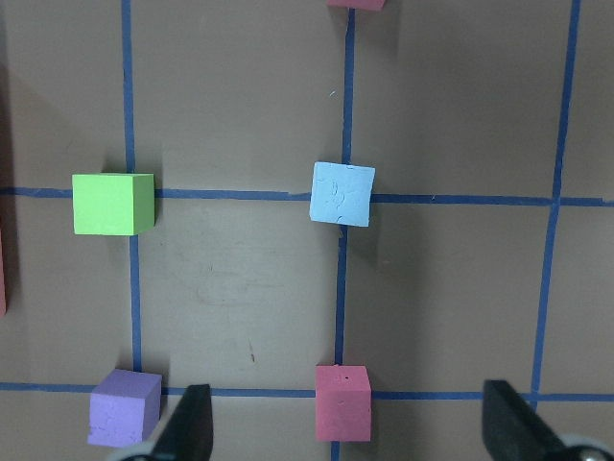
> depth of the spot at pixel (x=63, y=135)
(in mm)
about 490 mm
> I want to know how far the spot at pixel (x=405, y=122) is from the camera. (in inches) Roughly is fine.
about 19 in
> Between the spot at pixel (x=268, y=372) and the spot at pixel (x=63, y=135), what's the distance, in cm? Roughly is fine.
about 36 cm
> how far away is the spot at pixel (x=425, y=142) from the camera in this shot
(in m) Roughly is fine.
about 0.49 m
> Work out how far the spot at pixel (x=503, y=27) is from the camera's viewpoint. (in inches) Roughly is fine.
about 18 in
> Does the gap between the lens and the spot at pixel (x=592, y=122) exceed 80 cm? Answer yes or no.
no
